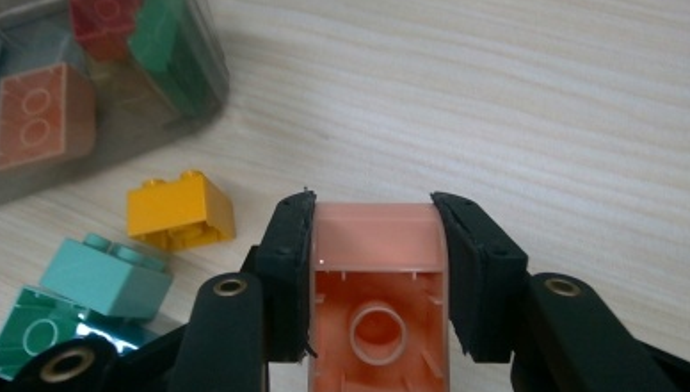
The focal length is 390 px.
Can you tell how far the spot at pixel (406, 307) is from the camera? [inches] approximately 3.5 inches
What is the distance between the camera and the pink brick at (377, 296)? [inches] approximately 3.5 inches
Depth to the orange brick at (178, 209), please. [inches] approximately 5.7 inches
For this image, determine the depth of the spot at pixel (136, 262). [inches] approximately 5.7 inches
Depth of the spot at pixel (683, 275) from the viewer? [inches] approximately 6.1 inches
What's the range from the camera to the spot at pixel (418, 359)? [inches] approximately 3.4 inches
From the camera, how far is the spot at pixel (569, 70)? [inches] approximately 7.4 inches
